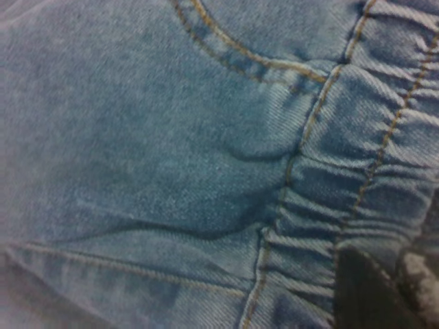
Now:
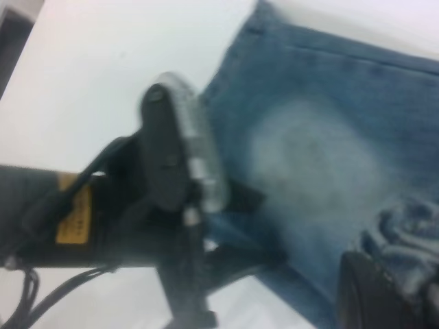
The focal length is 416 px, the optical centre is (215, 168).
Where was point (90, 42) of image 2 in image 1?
out of view
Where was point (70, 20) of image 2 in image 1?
out of view
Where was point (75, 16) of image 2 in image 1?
out of view
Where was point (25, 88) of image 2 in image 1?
out of view
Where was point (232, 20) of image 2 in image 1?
out of view
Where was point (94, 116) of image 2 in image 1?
out of view
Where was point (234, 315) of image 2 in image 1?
out of view
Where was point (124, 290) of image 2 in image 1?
out of view
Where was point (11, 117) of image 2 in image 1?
out of view
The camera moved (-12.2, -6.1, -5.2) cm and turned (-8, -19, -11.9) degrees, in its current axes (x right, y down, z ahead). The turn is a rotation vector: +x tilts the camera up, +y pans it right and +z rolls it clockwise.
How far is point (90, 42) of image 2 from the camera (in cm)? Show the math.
Match in image 1: out of view, so can't triangulate
Depth ~ 62.1 cm
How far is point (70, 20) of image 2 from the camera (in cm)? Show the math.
Match in image 1: out of view, so can't triangulate
Depth ~ 68.9 cm
